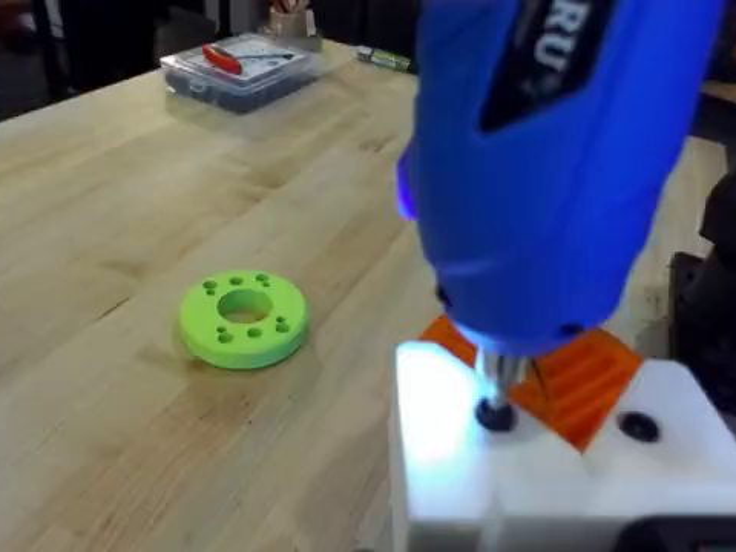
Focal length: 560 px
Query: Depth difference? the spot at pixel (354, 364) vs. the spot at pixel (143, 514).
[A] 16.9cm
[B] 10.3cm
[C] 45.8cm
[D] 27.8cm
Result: B
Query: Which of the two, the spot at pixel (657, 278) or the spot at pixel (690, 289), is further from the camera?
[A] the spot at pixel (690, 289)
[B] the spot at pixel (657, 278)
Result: B
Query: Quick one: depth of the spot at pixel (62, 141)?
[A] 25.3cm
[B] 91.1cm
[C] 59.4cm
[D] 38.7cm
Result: C
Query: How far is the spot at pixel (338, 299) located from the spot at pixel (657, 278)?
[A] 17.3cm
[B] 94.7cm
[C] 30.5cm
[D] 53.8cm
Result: C
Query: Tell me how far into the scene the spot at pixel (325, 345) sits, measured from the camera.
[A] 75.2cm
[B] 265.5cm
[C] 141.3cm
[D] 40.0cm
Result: D
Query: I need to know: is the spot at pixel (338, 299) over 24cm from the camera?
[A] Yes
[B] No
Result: A
